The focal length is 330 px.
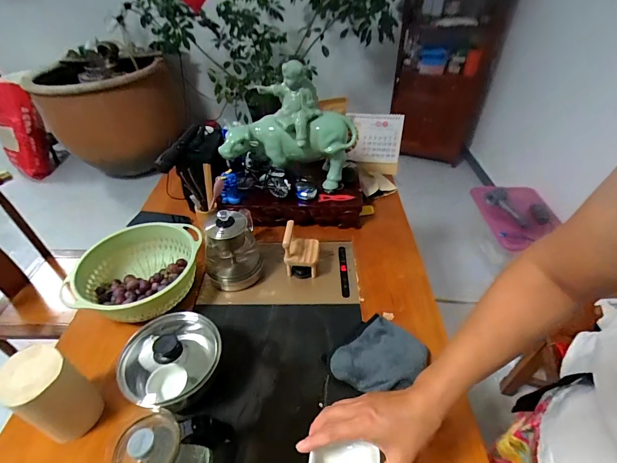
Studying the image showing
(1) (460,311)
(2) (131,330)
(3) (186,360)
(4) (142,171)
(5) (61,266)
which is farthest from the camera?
(4) (142,171)

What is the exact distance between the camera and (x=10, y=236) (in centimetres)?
114.1

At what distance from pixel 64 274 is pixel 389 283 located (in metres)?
1.202

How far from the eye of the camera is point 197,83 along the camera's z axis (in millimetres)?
2327

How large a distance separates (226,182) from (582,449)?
0.752 metres

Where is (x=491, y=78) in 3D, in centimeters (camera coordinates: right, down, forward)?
(121.0, -101.2, 216.7)

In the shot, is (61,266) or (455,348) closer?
(455,348)

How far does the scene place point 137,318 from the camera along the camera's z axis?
0.656m

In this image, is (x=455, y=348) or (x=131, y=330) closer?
(x=455, y=348)

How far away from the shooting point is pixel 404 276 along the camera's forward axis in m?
0.786

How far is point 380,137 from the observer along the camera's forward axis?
3.482ft

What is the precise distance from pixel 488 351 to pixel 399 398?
117mm

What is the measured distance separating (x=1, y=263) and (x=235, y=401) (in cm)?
104.3

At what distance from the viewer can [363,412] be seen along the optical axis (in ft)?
1.256

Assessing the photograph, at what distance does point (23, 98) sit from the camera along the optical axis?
205.5cm

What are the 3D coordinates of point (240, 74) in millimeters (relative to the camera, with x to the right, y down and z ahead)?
(-439, -1010, 2114)

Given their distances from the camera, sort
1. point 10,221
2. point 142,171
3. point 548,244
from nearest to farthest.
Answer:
point 548,244 < point 10,221 < point 142,171

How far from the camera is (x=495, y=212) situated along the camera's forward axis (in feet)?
5.359

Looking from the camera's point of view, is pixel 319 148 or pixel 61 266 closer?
pixel 319 148

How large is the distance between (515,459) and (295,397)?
0.352 metres

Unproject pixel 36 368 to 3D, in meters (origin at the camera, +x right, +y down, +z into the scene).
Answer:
(-0.391, 0.198, 0.472)

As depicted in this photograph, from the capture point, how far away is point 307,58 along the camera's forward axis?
197.7 centimetres

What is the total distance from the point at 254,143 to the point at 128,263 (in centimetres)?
42.3
